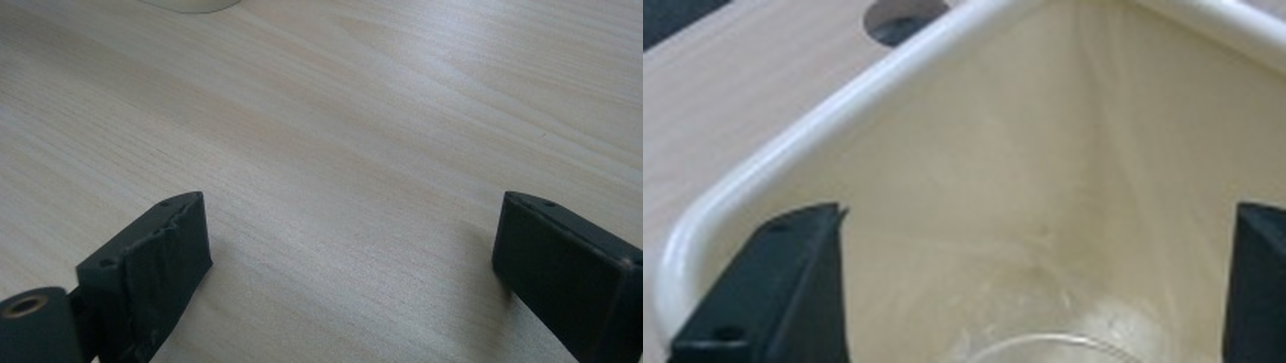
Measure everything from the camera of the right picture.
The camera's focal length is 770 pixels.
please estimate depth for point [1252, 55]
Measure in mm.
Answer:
199
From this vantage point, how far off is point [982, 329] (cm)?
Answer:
28.8
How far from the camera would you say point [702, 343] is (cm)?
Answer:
7.1
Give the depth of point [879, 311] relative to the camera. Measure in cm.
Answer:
23.1
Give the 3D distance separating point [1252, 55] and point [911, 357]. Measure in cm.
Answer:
14.8
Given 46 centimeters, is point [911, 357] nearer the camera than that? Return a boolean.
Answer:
True
